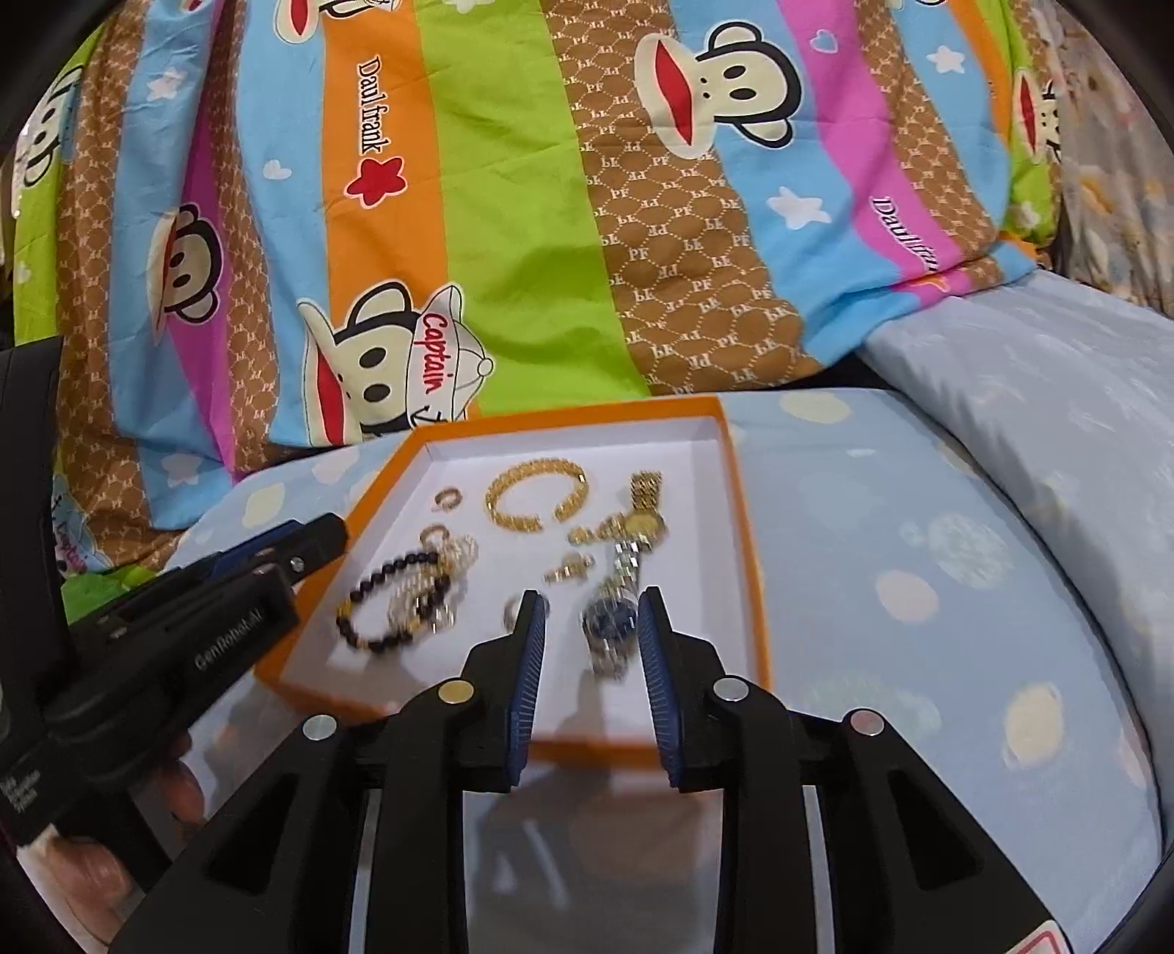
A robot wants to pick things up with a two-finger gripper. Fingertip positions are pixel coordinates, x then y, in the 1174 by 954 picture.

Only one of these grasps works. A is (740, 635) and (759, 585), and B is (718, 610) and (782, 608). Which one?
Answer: B

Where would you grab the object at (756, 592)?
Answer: [[720, 616], [782, 612]]

